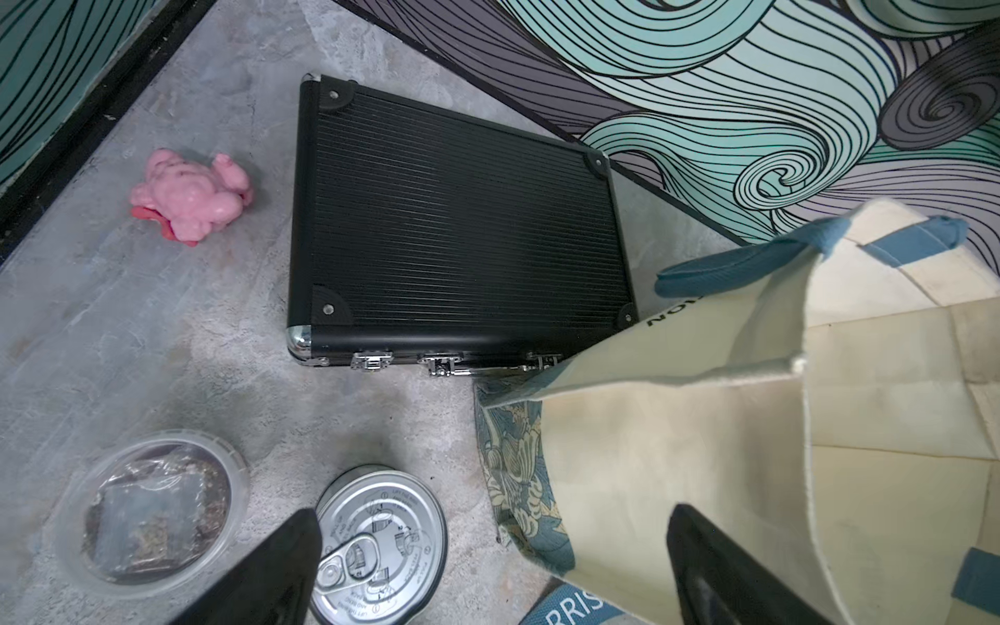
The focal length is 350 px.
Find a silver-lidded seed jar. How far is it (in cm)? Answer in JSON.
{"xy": [389, 536], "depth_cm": 18.8}
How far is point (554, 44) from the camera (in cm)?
40.0
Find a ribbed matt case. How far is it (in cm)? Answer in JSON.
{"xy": [459, 232], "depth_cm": 27.7}
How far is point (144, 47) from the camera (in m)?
0.280
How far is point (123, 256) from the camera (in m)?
0.236
